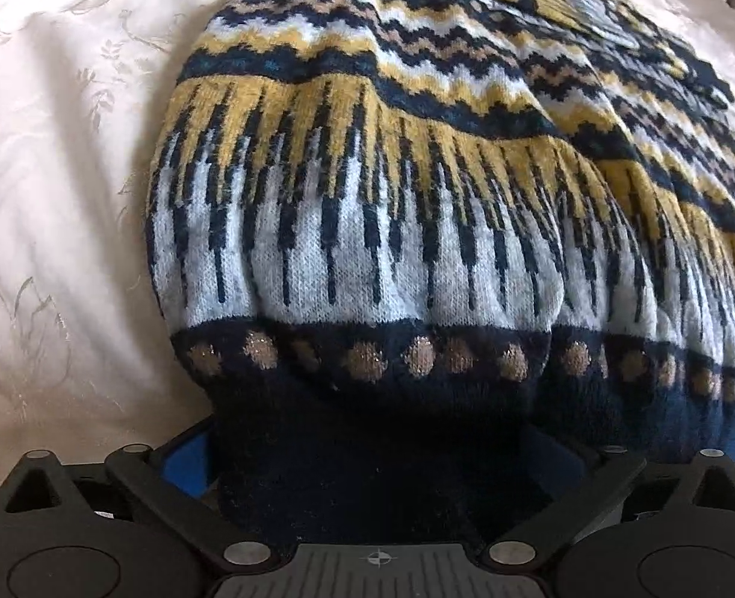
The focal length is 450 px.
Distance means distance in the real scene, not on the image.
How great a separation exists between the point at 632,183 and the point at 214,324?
0.538ft

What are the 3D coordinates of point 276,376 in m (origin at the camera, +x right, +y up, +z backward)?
(-0.023, -0.019, -0.109)

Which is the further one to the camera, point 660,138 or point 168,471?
point 660,138

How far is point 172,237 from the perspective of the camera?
0.355 feet

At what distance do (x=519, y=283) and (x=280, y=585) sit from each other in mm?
101

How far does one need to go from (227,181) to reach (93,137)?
6.8cm

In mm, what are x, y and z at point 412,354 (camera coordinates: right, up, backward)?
(11, -14, -113)

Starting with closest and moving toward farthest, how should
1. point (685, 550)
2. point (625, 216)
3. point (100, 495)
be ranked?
1. point (685, 550)
2. point (100, 495)
3. point (625, 216)

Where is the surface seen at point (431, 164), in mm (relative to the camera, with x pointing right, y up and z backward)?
(20, 42, -136)

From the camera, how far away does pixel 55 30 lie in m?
0.158

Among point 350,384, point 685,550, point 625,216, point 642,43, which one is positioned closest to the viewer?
point 685,550

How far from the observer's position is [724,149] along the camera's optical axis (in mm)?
227

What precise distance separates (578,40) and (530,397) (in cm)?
24.7

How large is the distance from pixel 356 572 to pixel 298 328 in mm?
63

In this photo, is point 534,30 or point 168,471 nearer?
point 168,471

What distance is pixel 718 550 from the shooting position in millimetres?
46

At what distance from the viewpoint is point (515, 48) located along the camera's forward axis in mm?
204

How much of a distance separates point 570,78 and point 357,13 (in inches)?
4.32

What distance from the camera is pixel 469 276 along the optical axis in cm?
12.0

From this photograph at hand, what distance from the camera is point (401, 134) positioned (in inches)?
5.51

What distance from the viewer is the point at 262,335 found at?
10.8 centimetres

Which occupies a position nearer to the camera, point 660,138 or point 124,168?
point 124,168

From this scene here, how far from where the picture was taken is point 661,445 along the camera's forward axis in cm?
12.6
